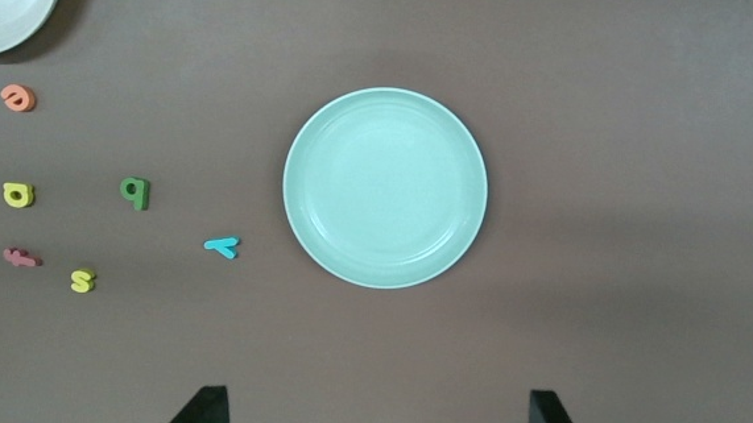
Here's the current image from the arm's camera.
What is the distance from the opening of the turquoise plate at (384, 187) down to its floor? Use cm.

2.1

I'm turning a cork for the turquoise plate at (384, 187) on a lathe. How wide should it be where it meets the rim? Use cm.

18.8

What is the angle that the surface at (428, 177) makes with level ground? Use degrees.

1

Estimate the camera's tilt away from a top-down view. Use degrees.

13

